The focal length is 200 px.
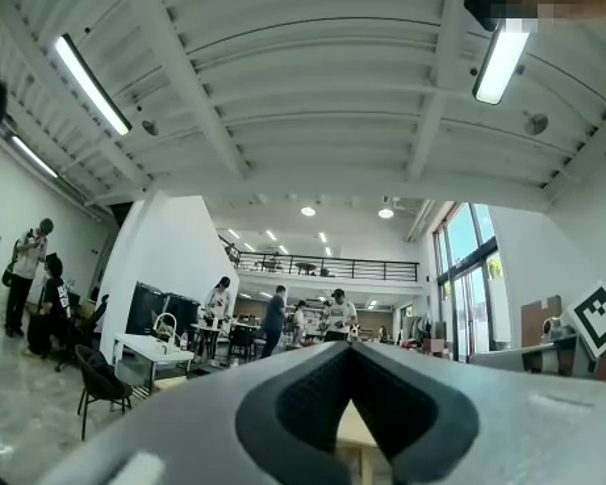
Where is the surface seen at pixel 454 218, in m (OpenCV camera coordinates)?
(4.281, -0.714, 4.651)

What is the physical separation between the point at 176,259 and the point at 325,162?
343.5 cm

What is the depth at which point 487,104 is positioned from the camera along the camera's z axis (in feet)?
3.156

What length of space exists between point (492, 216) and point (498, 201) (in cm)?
155.1

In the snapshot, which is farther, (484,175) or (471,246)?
(471,246)

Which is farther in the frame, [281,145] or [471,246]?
[471,246]

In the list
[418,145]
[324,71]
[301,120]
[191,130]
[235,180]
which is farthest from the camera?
[235,180]

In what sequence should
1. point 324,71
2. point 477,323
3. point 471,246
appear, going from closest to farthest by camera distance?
1. point 324,71
2. point 477,323
3. point 471,246

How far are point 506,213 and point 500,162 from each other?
1547 millimetres

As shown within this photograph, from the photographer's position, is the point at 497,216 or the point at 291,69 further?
the point at 497,216

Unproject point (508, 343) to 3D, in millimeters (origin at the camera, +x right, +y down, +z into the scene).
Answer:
(3471, 1829, 2095)

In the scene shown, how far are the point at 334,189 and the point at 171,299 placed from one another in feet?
11.310

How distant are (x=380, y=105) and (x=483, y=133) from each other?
0.979 m

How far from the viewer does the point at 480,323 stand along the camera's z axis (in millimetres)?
3009

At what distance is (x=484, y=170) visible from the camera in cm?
150.8

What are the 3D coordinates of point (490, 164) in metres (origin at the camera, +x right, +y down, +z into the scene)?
(1.893, -0.841, 1.415)

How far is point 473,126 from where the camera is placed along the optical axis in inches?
46.08

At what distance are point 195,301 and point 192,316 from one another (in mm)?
275

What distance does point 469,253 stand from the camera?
12.194 feet

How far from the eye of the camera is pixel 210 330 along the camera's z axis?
2959mm

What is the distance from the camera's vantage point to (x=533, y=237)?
1.598 meters

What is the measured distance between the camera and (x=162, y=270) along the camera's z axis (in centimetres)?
341.1

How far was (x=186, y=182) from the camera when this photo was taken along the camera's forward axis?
8.621ft
